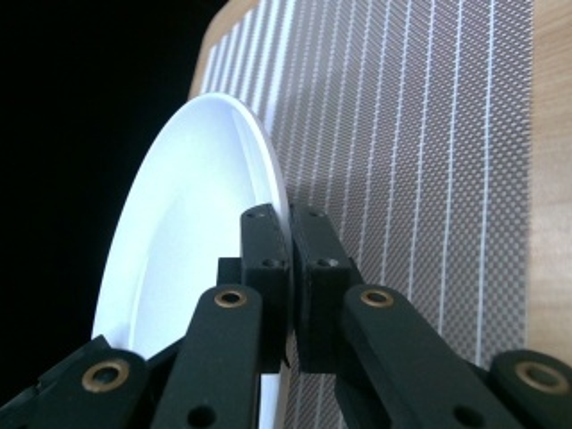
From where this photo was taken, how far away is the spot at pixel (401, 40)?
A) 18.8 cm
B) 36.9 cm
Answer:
A
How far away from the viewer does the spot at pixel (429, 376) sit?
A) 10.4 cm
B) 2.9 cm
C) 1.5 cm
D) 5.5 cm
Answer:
D
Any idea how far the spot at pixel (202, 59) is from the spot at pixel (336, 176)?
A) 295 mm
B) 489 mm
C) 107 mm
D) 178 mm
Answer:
A
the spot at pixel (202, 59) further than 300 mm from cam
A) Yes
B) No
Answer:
A
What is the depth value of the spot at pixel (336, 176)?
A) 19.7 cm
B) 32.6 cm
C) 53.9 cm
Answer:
A
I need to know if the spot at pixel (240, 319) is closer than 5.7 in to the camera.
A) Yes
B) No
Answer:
A
